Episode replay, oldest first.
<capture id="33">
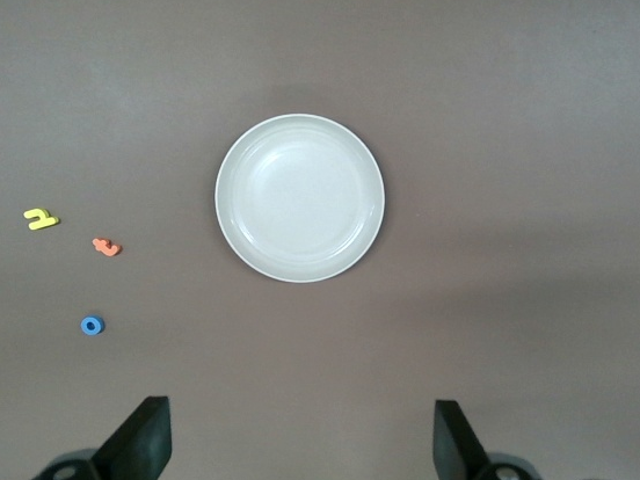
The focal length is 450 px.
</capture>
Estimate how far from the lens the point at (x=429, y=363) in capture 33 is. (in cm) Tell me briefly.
Looks like 58.6 cm.
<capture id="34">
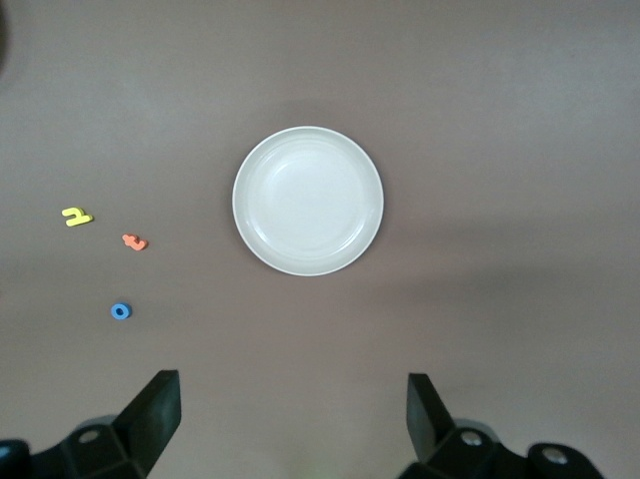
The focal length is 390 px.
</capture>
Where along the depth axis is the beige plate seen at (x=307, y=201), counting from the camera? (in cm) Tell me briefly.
That's 52.9 cm.
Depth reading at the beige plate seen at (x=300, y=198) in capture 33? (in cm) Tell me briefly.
54.9 cm.
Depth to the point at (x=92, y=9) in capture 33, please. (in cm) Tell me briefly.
Maybe 51.6 cm.
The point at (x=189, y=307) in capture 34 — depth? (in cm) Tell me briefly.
Roughly 56.6 cm from the viewpoint.
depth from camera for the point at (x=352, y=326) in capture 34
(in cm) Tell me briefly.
It's roughly 57.0 cm from the lens.
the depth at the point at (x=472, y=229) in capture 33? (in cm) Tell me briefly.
It's about 55.2 cm away.
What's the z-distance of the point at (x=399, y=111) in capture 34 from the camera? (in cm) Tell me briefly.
Maybe 50.8 cm.
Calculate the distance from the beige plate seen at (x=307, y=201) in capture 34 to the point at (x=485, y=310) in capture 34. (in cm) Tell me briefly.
Looks like 30.5 cm.
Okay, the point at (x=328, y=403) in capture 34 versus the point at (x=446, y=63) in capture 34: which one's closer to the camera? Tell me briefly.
The point at (x=446, y=63) in capture 34 is in front.
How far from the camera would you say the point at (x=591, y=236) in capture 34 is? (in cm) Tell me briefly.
The camera is 54.3 cm from the point at (x=591, y=236) in capture 34.
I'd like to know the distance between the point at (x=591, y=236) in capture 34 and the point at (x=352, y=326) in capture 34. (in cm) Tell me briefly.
Straight line: 36.3 cm.
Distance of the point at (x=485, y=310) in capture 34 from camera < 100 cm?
yes
